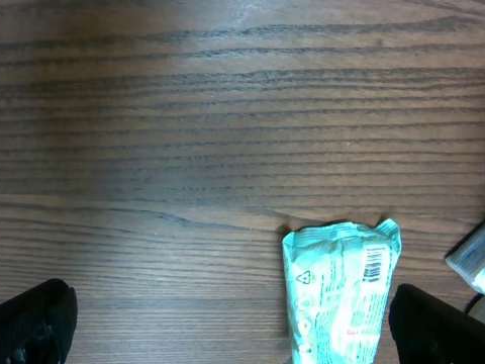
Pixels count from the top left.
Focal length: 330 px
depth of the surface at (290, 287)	20.5 cm.
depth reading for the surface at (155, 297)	21.5 cm.
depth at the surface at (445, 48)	17.9 cm.
